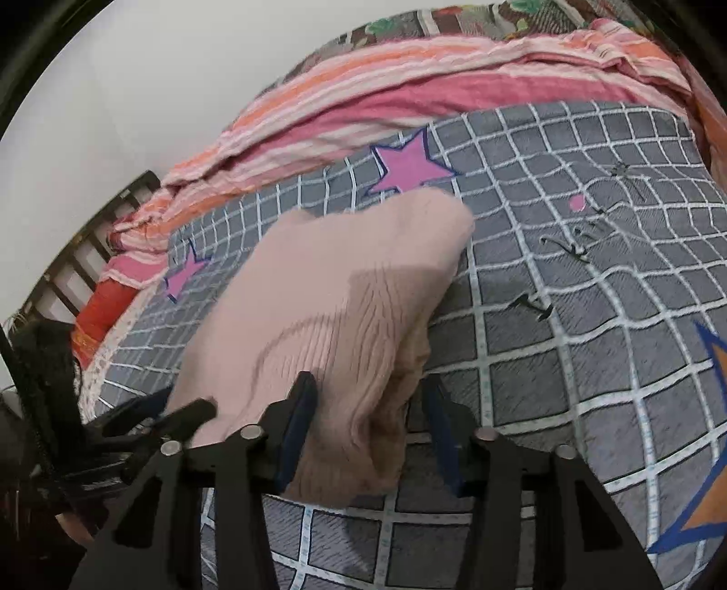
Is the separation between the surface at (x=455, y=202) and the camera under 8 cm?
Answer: No.
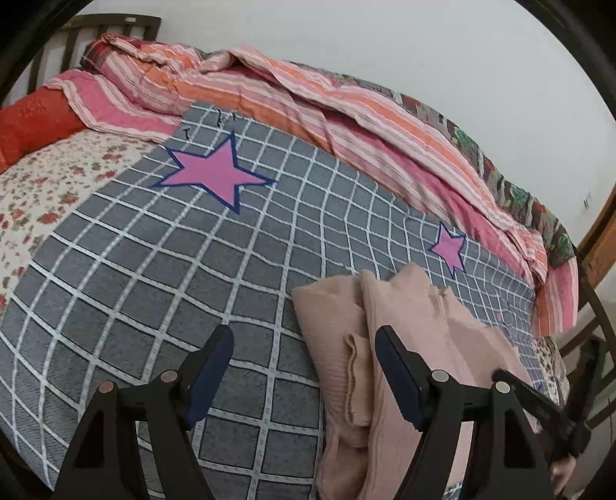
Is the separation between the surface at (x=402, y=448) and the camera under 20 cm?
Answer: Yes.
